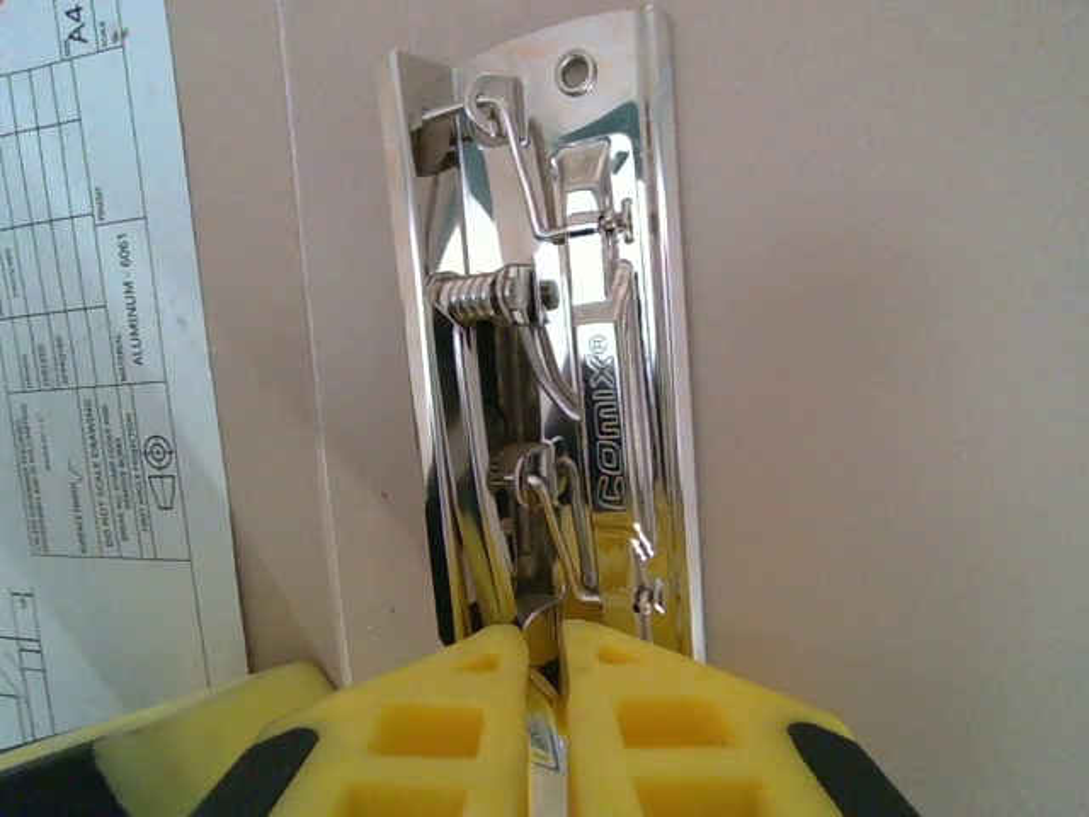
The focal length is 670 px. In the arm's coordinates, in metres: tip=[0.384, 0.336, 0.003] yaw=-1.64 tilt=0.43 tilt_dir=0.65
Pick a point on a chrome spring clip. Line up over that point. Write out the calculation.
Chrome spring clip: pixel (570, 341)
Spot straight below the gripper: (557, 648)
Error right in the image: about 0.003 m
Error up in the image: about 0.043 m
Image right, in the arm's axes = (cos(yaw), sin(yaw)) = (cos(-1.64), sin(-1.64)) = (-0.069, -0.998)
Image up, in the arm's axes = (-sin(yaw), cos(yaw)) = (0.998, -0.069)
Move = error right * image right + error up * image up = 0.003 * (-0.069, -0.998) + 0.043 * (0.998, -0.069) = (0.043, -0.006) m
New position = tip + move = (0.384, 0.336) + (0.043, -0.006) = (0.427, 0.330) m
Length of the move = sqrt(0.043^2 + (-0.006)^2) = 0.043 m
Lined up to begin with (within 0.02 m)? 0.043 >= 0.02, so no
